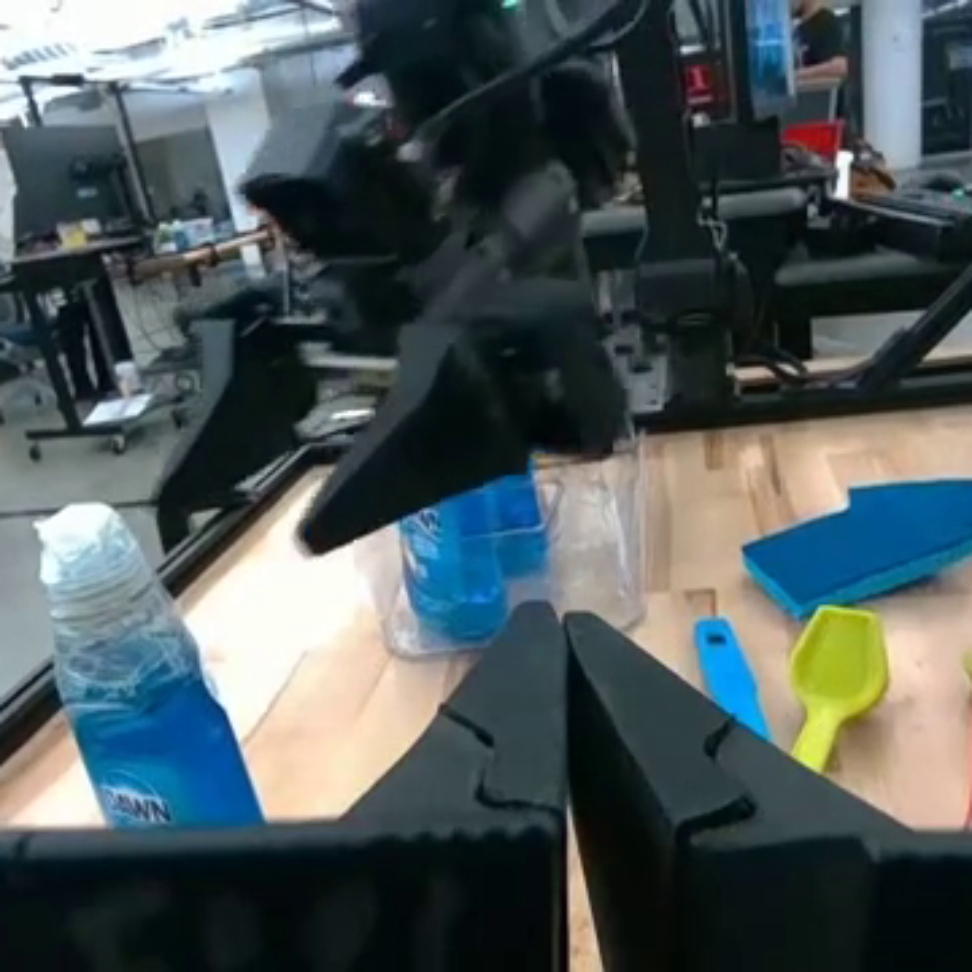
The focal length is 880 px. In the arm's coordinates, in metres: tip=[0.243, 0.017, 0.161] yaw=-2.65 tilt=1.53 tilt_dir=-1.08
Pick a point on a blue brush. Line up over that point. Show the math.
Blue brush: at (727, 673)
Where the gripper would land: below the image
Gap right in the image ≈ 0.065 m
Gap up in the image ≈ 0.231 m
Image right, in the arm's axes = (cos(yaw), sin(yaw)) = (cos(-2.65), sin(-2.65)) = (-0.882, -0.472)
Image up, in the arm's axes = (-sin(yaw), cos(yaw)) = (0.472, -0.882)
Move = gap right · image right + gap up · image up = 0.065 · (-0.882, -0.472) + 0.231 · (0.472, -0.882) = (0.052, -0.234) m
Goal = tip + move = (0.243, 0.017) + (0.052, -0.234) = (0.295, -0.217) m
Distance to move = √(0.052² + (-0.234)²) = 0.240 m
Lined up before the move (within 0.02 m)? 0.240 ≥ 0.02, so no
